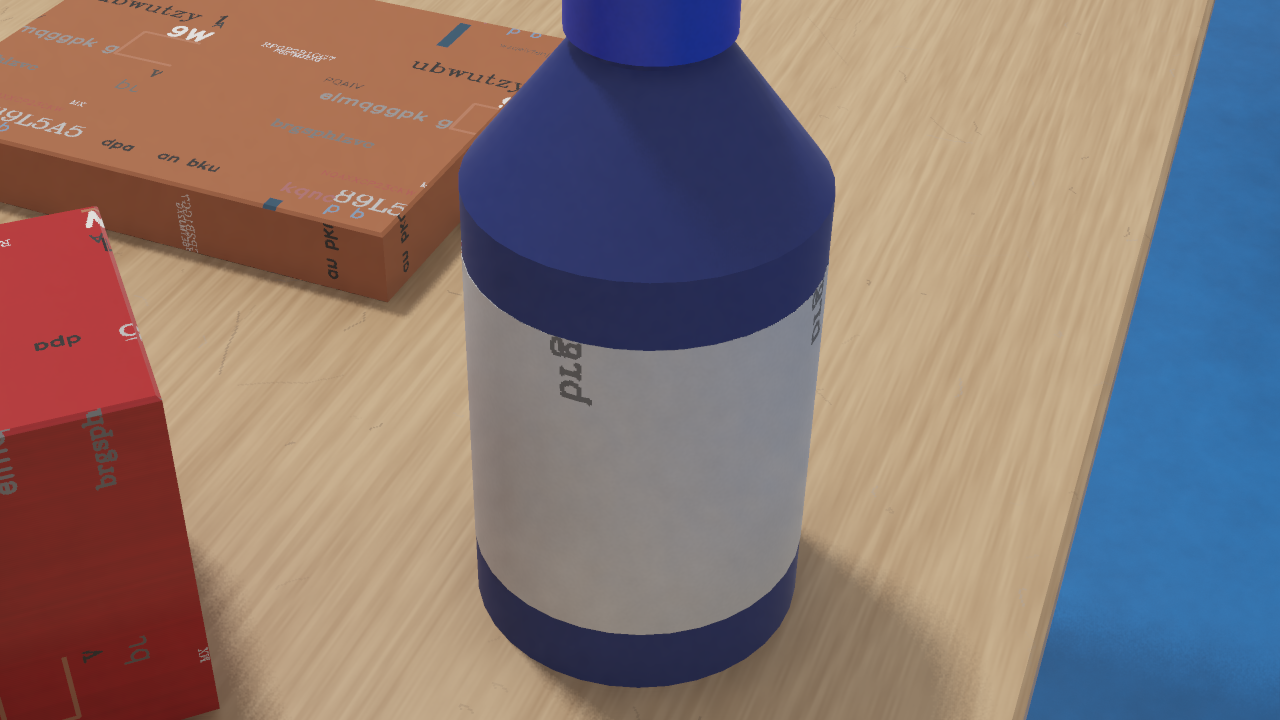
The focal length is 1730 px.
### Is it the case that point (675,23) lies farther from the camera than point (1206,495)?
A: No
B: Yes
A

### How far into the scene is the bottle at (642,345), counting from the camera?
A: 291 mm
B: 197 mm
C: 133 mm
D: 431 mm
A

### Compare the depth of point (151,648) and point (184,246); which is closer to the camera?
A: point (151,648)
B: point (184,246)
A

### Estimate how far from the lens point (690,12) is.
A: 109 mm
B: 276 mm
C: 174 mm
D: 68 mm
B

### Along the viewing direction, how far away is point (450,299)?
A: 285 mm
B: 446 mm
B

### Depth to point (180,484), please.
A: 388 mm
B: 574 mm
A

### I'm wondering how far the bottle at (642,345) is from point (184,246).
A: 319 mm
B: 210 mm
B

